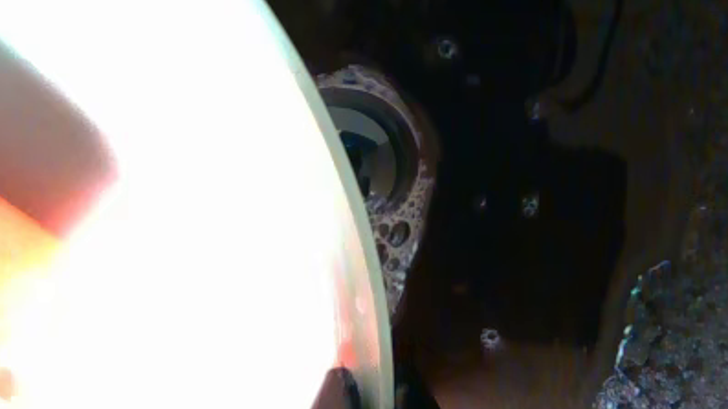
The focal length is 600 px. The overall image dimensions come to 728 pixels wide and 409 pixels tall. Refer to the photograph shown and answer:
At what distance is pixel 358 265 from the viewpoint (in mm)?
87

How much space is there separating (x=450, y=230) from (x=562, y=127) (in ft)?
0.075

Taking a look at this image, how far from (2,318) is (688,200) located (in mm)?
117

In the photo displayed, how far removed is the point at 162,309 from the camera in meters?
0.101

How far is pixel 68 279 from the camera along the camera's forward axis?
0.102 meters

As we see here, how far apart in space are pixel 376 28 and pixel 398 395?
0.170 feet

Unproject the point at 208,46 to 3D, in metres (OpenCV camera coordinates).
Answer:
(-0.023, -0.023, 0.086)

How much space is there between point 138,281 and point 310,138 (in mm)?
40

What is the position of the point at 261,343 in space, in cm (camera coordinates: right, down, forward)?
(-1.7, 2.3, 10.0)

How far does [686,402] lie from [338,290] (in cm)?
6.0

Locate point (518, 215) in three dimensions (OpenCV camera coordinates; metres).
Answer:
(0.024, 0.002, 0.092)

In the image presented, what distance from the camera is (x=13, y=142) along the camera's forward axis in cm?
9.6

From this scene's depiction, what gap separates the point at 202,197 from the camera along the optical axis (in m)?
0.094

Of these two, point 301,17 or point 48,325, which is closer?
point 301,17

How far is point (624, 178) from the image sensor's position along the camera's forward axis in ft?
0.290

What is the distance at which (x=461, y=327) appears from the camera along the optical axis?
9.9cm

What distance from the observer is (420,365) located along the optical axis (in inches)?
4.01

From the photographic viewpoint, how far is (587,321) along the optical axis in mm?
96
